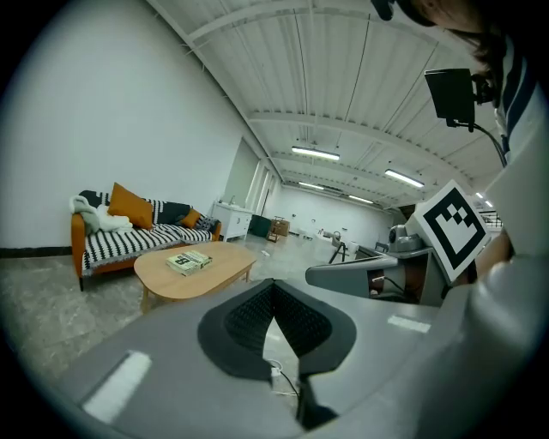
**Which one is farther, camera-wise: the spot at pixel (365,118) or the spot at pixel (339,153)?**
spot at pixel (339,153)

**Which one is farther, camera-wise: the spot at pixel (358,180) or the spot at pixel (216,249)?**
spot at pixel (358,180)

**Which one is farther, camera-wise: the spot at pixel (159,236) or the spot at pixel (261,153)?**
spot at pixel (261,153)

